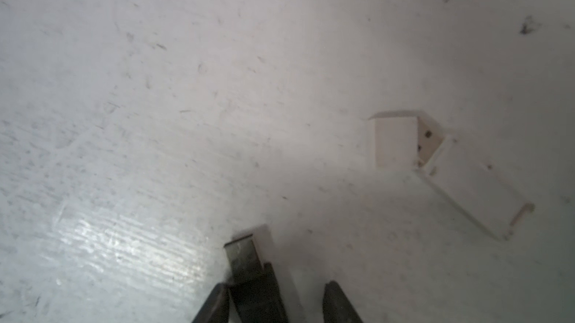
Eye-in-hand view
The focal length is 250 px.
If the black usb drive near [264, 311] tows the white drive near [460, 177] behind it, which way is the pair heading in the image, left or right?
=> left
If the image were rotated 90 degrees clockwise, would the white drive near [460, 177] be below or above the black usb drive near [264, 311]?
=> below
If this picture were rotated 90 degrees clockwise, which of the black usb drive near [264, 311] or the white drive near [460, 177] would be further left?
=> the black usb drive
